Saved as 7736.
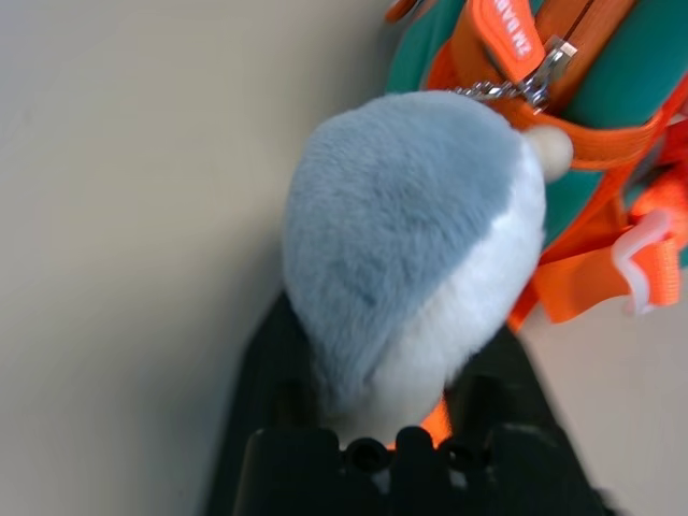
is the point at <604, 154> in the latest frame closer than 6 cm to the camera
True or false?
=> false
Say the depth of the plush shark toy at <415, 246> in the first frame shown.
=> approx. 8.4 cm
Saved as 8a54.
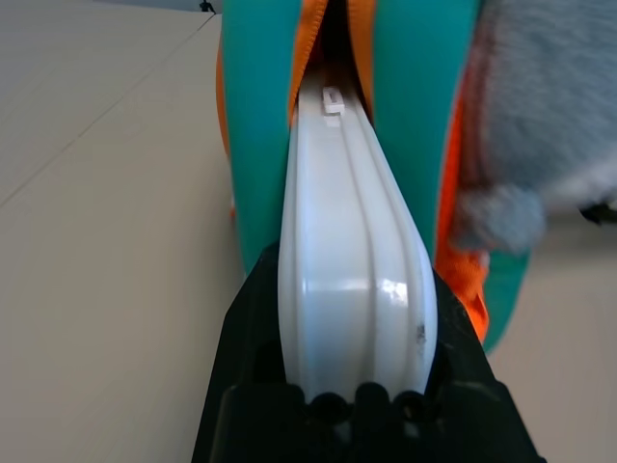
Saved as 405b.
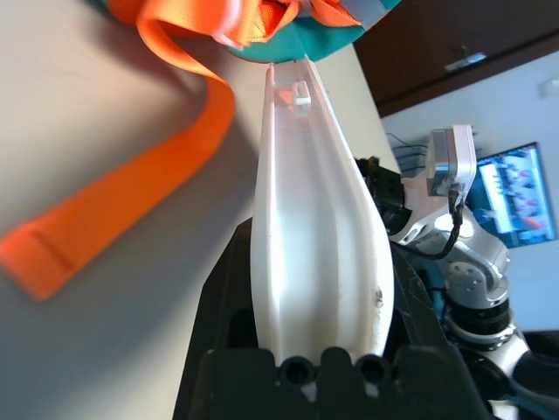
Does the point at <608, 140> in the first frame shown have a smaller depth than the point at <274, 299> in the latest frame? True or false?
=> false
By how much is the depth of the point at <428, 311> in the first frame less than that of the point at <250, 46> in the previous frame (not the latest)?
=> 4.0 cm
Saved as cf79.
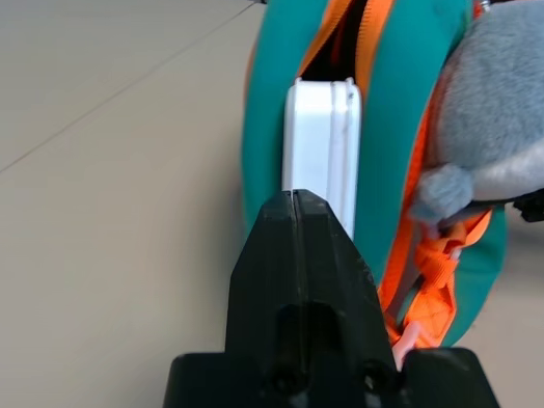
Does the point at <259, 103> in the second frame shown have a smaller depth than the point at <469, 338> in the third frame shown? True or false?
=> true
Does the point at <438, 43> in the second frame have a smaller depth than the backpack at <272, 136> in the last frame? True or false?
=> true
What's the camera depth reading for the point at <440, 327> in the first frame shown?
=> approx. 8.3 cm
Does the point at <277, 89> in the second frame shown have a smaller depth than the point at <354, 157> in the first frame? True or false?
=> false
